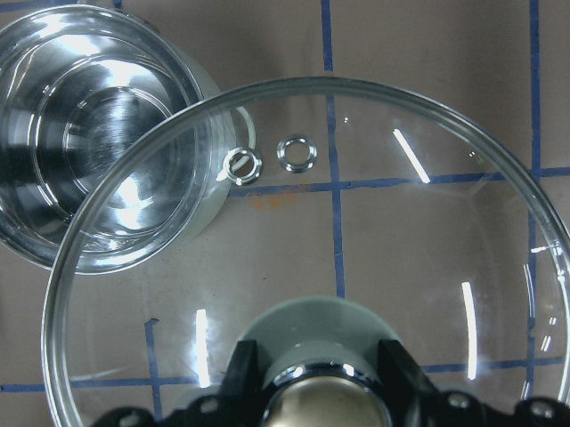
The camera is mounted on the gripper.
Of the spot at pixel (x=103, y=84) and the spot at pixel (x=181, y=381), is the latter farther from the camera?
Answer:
yes
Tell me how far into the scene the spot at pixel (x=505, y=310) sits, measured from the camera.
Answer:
roughly 505 millimeters
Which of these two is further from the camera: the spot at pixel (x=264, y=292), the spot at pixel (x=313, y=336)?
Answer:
the spot at pixel (x=264, y=292)
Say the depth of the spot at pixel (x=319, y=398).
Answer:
roughly 119 millimeters
